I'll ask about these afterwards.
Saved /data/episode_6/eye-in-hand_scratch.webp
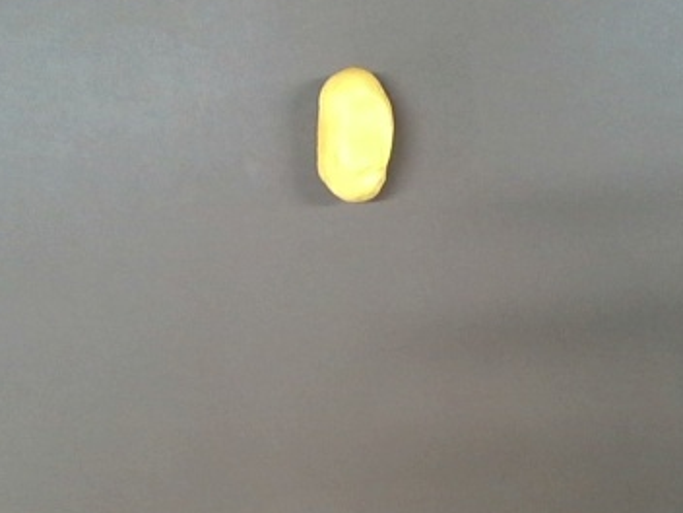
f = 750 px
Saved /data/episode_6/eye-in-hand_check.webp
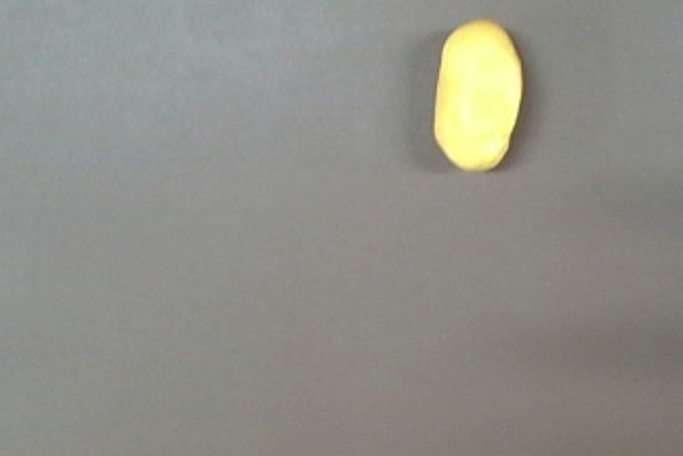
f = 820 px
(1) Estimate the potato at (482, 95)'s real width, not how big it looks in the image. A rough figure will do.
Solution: about 57 mm
